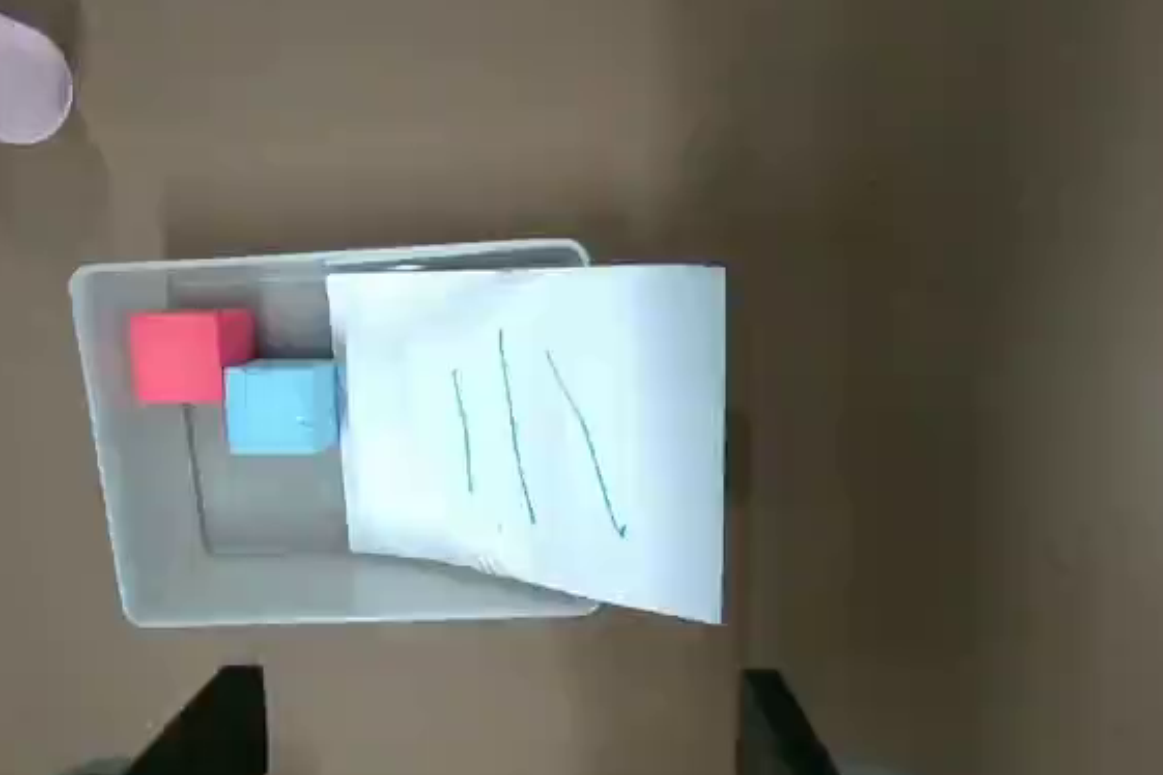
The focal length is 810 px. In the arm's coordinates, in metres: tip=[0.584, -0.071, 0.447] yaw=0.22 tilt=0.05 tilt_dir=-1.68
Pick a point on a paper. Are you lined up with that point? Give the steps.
Paper: pixel (502, 432)
Going straight down, the gripper lands at: (554, 402)
Error right in the picture ≈ -0.035 m
Error up in the picture ≈ -0.025 m
Picture right, in the arm's axes = (cos(yaw), sin(yaw)) = (cos(0.22), sin(0.22)) = (0.976, 0.218)
Picture up, in the arm's axes = (-sin(yaw), cos(yaw)) = (-0.218, 0.976)
Move = error right × picture right + error up × picture up = -0.035 × (0.976, 0.218) + (-0.025) × (-0.218, 0.976) = (-0.029, -0.032) m
Target = tip + move = (0.584, -0.071) + (-0.029, -0.032) = (0.555, -0.103) m
Distance to move = √((-0.029)² + (-0.032)²) = 0.043 m
Lined up (within 0.02 m)? 0.043 ≥ 0.02, so no
